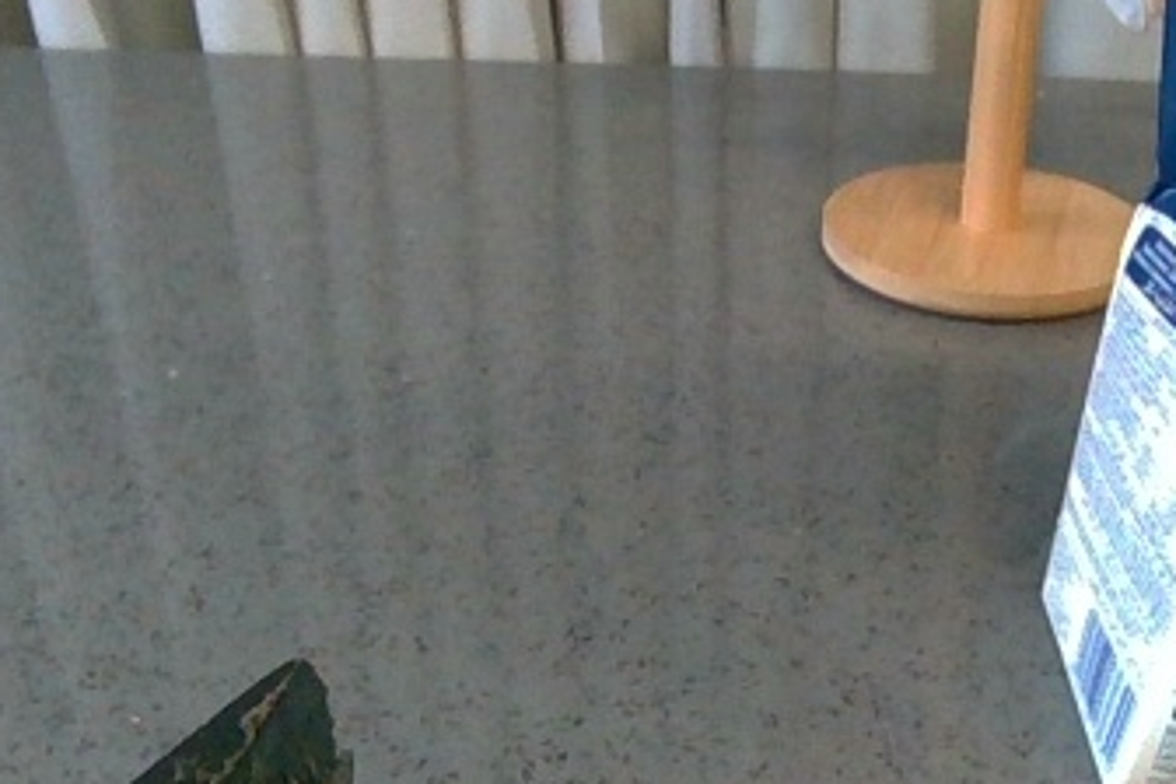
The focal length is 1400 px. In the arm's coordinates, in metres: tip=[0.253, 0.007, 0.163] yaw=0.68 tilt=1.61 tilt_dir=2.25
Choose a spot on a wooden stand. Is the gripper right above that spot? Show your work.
Wooden stand: pixel (985, 236)
Spot straight below the gripper: below the picture
Error right in the picture ≈ 0.079 m
Error up in the picture ≈ 0.417 m
Picture right, in the arm's axes = (cos(yaw), sin(yaw)) = (cos(0.68), sin(0.68)) = (0.778, 0.629)
Picture up, in the arm's axes = (-sin(yaw), cos(yaw)) = (-0.629, 0.778)
Move = error right × picture right + error up × picture up = 0.079 × (0.778, 0.629) + 0.417 × (-0.629, 0.778) = (-0.201, 0.374) m
Target = tip + move = (0.253, 0.007) + (-0.201, 0.374) = (0.052, 0.381) m
Distance to move = √((-0.201)² + 0.374²) = 0.425 m
Lined up (within 0.02 m)? 0.425 ≥ 0.02, so no
